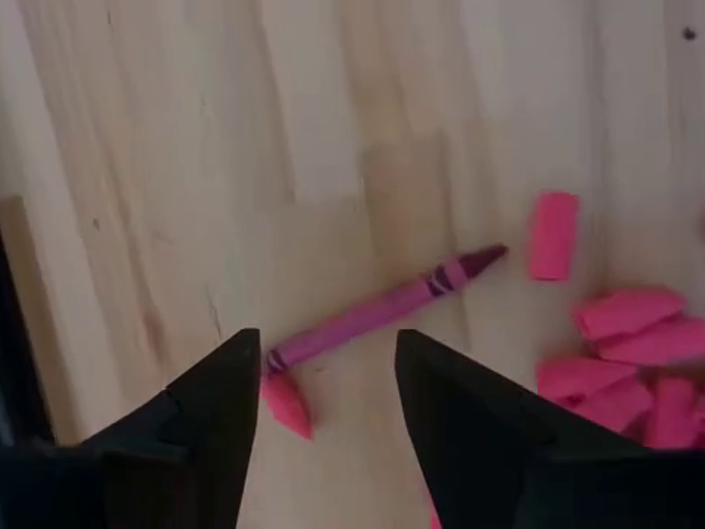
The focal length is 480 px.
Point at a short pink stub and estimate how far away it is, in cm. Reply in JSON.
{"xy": [552, 235], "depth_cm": 13.0}
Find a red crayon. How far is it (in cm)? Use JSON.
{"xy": [442, 281], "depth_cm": 14.3}
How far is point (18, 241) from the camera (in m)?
0.198
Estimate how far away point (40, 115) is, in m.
0.183
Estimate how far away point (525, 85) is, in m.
0.130
